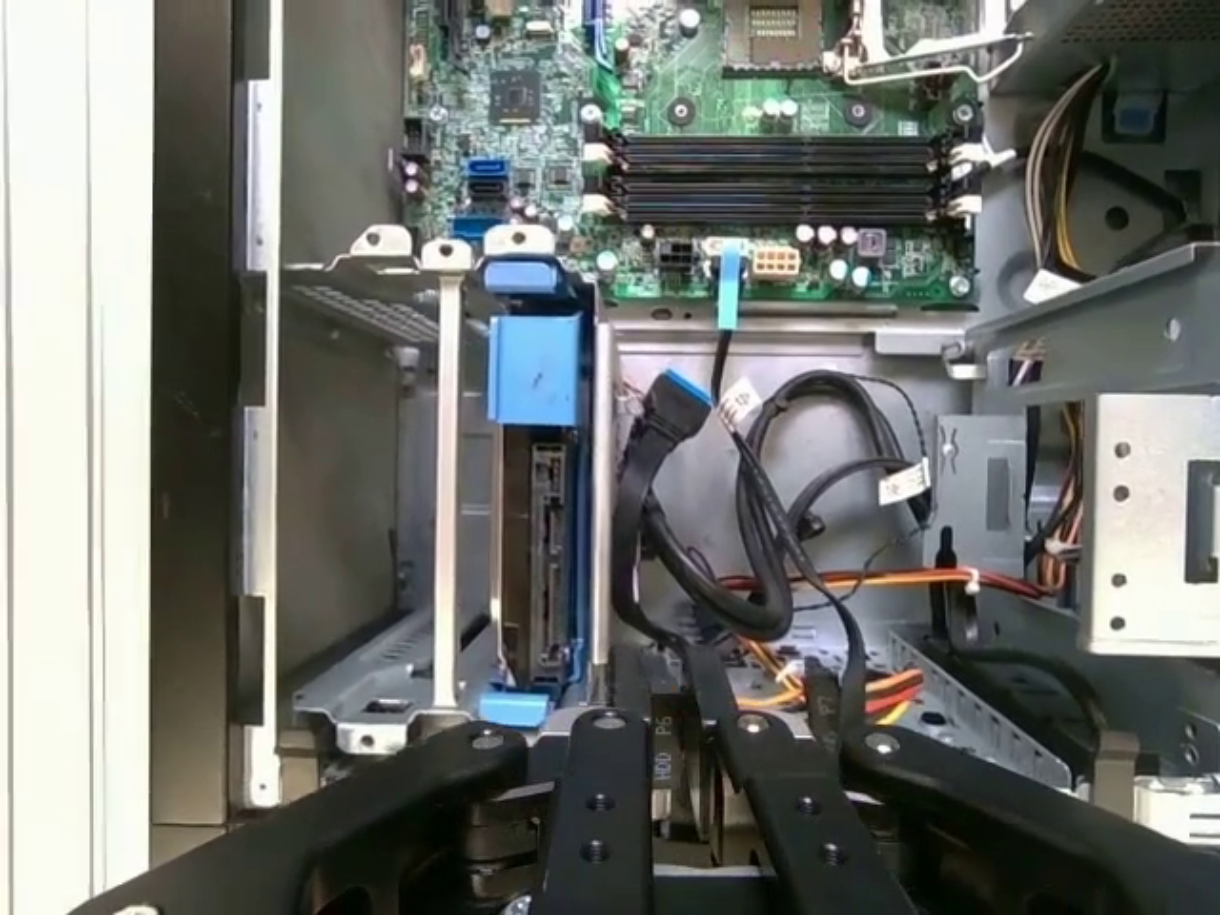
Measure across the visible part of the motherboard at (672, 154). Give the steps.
True span ≈ 22.7 cm
Opposite edges: (401, 154), (948, 154)
Span in the image = 948 - 401 = 547 px
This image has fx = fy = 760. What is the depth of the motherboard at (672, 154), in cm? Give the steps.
Depth = focal length × true span / span in the image = 760 × 22.7 / 547 = 31.5 cm
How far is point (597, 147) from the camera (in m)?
0.306
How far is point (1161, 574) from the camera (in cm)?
17.4
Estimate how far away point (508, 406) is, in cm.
18.4
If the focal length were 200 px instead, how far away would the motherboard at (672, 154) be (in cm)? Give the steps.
Depth = focal length × true span / span in the image = 200 × 22.7 / 547 = 8.3 cm
